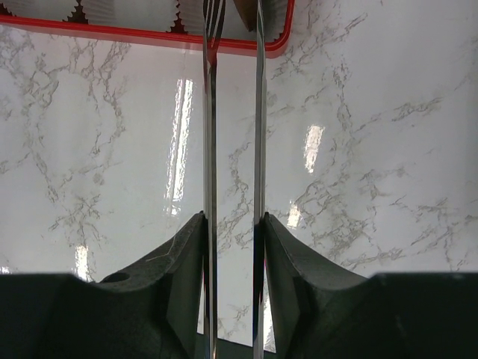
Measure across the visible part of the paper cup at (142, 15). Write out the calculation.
Actual span ≈ 7.3 cm
Endpoints: (85, 15), (176, 15)
Apparent span = 176 − 85 = 91 px
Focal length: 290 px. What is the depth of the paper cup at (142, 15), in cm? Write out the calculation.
Depth = focal length × actual span ÷ apparent span = 290 × 7.3 ÷ 91 = 23.3 cm
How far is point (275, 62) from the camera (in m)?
0.247
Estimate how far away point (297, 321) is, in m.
0.067
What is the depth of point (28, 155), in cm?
30.9
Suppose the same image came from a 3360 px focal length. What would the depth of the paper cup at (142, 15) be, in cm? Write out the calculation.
Depth = focal length × actual span ÷ apparent span = 3360 × 7.3 ÷ 91 = 269.5 cm
